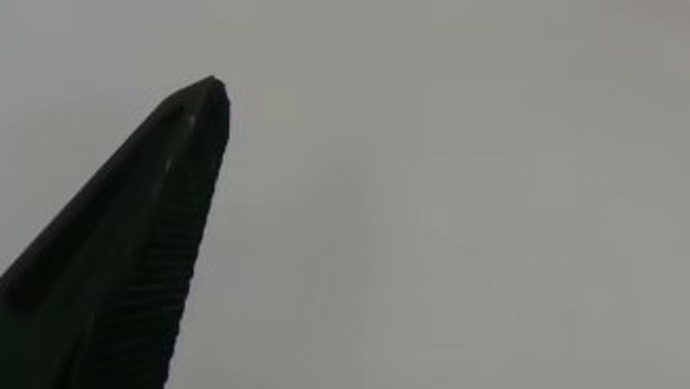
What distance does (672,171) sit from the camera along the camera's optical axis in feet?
0.930

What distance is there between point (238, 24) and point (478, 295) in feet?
0.704

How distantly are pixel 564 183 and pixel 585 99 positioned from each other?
0.187 feet

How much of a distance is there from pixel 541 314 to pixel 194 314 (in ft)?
0.419

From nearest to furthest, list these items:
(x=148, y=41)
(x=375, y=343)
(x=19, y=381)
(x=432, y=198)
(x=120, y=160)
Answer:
(x=19, y=381), (x=120, y=160), (x=375, y=343), (x=432, y=198), (x=148, y=41)

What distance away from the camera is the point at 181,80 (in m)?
0.354

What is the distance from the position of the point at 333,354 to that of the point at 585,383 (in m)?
0.087

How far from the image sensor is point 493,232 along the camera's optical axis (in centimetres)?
27.3

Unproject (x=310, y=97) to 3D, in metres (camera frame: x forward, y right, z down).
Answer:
(0.336, -0.016, -0.048)

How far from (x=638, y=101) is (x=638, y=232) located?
8.0 cm

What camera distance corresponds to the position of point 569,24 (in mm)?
357

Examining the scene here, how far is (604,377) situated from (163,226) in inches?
7.36

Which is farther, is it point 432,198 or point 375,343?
point 432,198

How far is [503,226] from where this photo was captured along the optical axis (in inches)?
10.81

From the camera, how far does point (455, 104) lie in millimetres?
323

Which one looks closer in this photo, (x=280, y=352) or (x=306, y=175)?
(x=280, y=352)

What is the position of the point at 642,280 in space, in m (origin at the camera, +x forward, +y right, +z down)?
(0.251, 0.113, 0.033)

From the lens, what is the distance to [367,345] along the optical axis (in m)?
0.247

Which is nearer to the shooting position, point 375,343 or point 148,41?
point 375,343

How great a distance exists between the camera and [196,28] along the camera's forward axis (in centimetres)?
38.3

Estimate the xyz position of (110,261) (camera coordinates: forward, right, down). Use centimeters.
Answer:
(8.1, -2.6, 0.7)

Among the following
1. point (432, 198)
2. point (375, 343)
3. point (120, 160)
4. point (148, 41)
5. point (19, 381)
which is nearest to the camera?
point (19, 381)

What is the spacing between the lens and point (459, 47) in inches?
13.84
